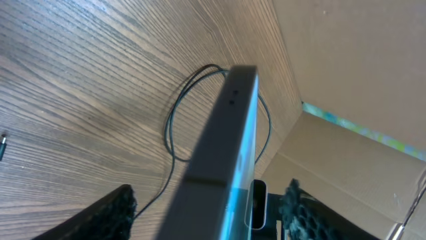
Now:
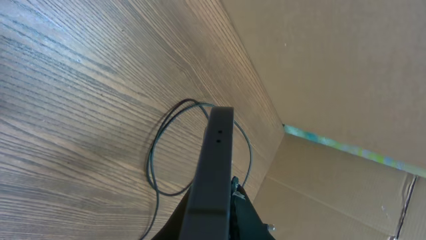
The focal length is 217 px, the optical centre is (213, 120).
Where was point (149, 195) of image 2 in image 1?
[165, 159]
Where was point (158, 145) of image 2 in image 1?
[177, 110]
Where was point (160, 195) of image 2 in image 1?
[175, 159]
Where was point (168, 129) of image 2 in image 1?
[189, 94]
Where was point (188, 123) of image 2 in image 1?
[209, 90]
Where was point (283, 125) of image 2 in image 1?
[302, 102]
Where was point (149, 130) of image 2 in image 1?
[170, 93]
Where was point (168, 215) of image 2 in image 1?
[180, 179]
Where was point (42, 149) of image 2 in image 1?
[64, 101]
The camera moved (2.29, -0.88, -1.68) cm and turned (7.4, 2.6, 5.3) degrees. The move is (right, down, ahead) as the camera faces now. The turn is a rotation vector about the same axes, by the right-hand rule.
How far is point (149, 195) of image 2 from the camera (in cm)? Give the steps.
Same point in image 1: (165, 159)
Lens distortion: small
Corrected for the turn = (165, 159) rotated by (-7.4, -2.6, -5.3) degrees = (158, 194)
Disparity in x = 158 - 149 = 9 px, too small to triangulate
Estimated depth ≈ 44.4 cm
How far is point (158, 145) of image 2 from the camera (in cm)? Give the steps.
Same point in image 1: (177, 110)
Lens distortion: small
Corrected for the turn = (177, 110) rotated by (-7.4, -2.6, -5.3) degrees = (167, 142)
Disparity in x = 167 - 158 = 9 px, too small to triangulate
Estimated depth ≈ 42.7 cm
